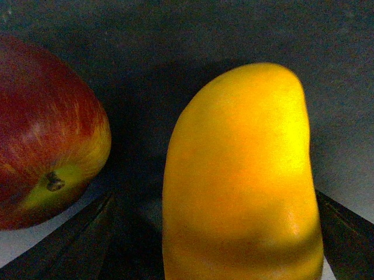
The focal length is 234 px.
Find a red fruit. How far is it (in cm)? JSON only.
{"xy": [47, 134], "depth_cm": 7.8}
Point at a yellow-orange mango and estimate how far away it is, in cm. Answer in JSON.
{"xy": [243, 175], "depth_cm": 7.0}
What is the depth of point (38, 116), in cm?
7.7
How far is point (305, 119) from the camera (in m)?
0.08
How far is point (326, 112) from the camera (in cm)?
11.1
